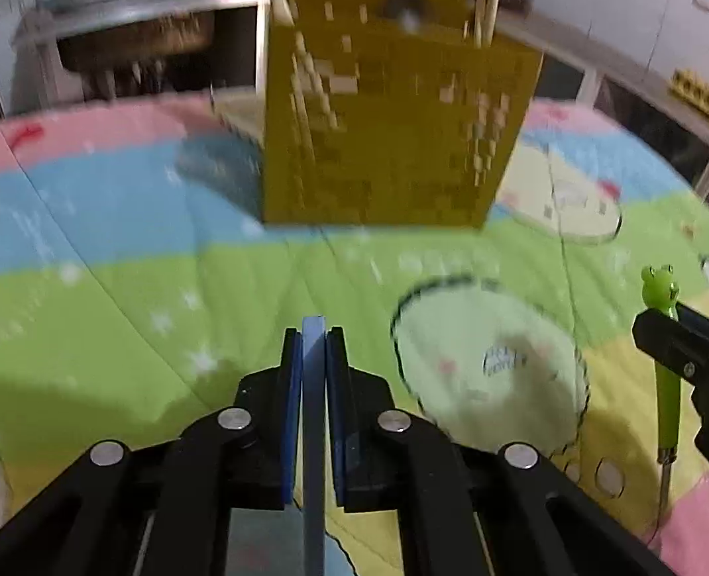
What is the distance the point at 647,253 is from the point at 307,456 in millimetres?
314

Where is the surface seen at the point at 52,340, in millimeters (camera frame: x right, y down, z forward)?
(-149, 31, 163)

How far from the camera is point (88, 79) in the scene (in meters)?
1.07

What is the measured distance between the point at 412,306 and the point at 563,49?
1361 mm

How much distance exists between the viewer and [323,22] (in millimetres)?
157

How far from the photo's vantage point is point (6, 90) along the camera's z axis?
2.953ft

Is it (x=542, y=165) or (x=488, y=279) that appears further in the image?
(x=542, y=165)

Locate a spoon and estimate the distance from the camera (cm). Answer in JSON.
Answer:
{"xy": [313, 455], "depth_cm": 10.9}

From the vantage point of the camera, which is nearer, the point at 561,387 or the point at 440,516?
the point at 440,516

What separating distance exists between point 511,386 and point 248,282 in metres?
0.15

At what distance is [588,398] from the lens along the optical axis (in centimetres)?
19.4

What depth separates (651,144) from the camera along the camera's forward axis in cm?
120.9

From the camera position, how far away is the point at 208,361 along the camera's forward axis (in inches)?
7.03

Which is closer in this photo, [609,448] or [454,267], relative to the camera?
[609,448]

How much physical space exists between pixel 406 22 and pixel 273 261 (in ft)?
0.54

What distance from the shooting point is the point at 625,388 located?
7.81 inches

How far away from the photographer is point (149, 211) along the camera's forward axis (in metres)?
0.23

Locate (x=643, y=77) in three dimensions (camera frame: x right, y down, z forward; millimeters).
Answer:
(1022, -668, 1008)
